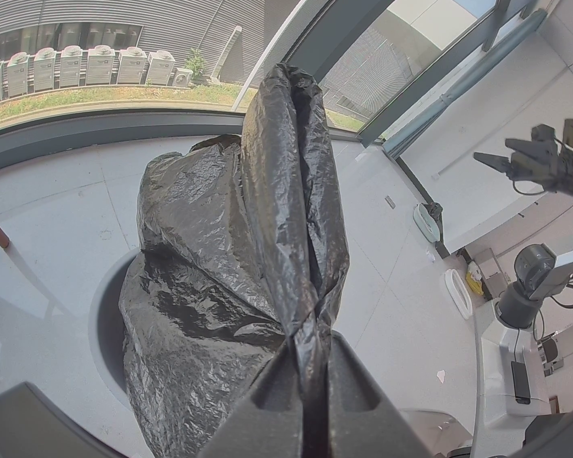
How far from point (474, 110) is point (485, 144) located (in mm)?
467

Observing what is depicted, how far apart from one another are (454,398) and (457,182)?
98.97 inches

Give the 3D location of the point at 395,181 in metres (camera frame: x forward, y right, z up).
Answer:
(2.062, 1.177, 0.517)

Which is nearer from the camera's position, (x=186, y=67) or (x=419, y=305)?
(x=186, y=67)

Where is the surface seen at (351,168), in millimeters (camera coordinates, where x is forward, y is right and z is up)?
(1439, 463, 438)

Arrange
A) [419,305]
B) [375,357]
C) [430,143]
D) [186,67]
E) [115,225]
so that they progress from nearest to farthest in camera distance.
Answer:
[115,225] < [186,67] < [375,357] < [419,305] < [430,143]

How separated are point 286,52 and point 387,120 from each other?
60.36 inches

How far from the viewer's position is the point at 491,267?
218.1 centimetres

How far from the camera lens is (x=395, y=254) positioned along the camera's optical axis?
1.15m

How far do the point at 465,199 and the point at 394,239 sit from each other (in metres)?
1.65

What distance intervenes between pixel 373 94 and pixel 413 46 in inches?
19.97

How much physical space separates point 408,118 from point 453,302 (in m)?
2.25

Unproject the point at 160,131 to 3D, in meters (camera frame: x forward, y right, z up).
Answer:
(0.599, -0.418, 0.314)

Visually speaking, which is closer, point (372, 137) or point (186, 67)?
point (186, 67)

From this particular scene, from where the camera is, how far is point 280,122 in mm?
78

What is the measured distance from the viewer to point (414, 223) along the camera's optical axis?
5.611 feet

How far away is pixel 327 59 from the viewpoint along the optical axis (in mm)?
627

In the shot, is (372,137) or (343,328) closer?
(343,328)

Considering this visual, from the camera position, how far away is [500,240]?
83.57 inches

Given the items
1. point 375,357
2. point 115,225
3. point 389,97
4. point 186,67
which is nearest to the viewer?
point 115,225

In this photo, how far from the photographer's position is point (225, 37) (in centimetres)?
51.2

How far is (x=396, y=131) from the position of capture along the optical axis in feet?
7.88

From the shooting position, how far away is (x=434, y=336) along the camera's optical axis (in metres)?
0.94
